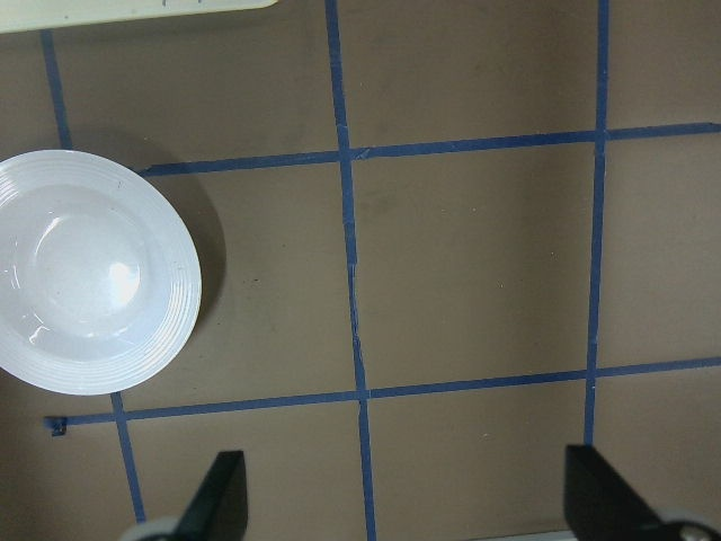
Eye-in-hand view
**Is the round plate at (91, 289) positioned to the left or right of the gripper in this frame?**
left

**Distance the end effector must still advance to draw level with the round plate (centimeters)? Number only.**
32.8

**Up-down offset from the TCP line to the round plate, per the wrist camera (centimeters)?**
0.4 up

